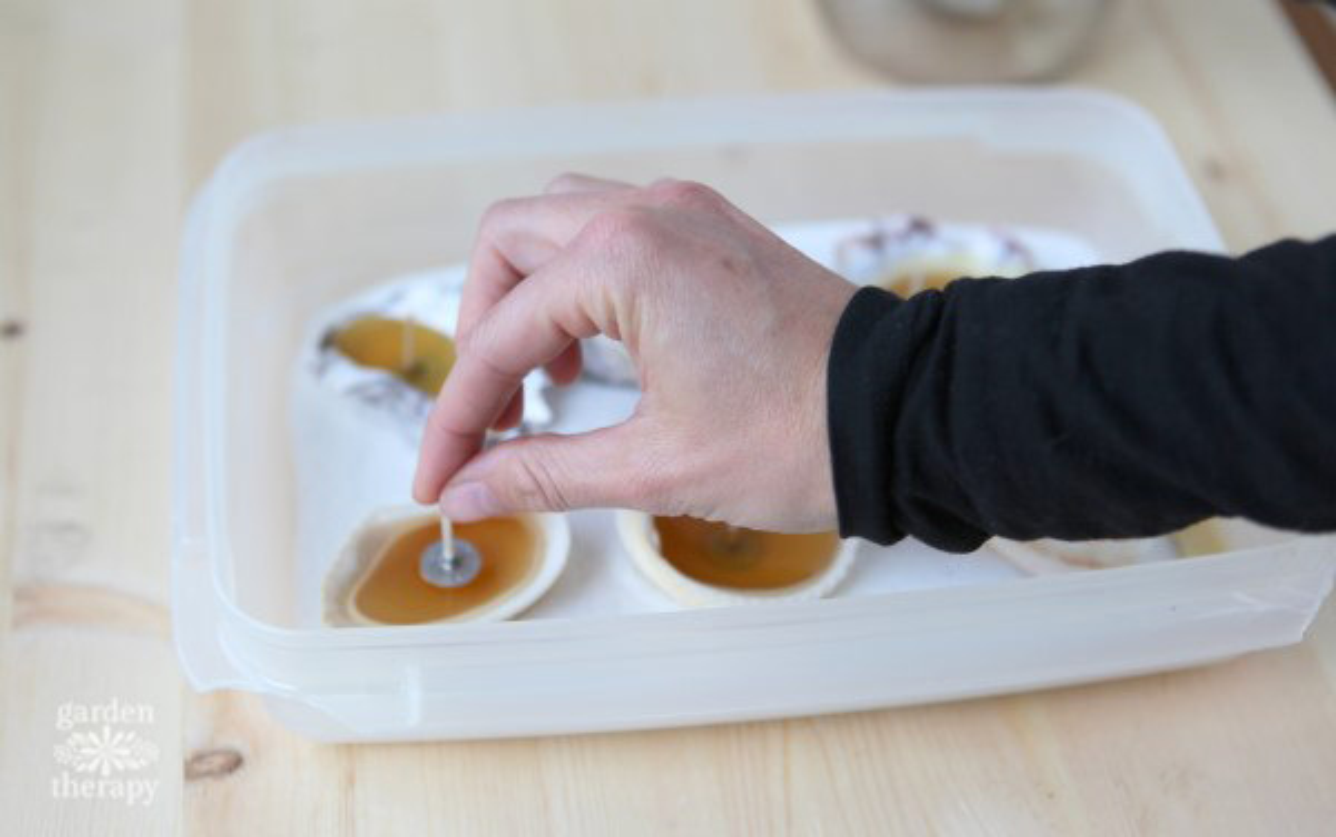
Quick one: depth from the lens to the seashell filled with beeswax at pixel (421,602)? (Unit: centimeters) Roughly 61.0 centimeters.
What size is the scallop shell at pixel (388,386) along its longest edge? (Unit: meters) Roughly 0.072 meters.
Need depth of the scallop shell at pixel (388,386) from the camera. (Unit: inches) I'd estimate 26.2 inches.
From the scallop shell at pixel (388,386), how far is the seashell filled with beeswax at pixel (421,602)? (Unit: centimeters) Looks like 8.2 centimeters.
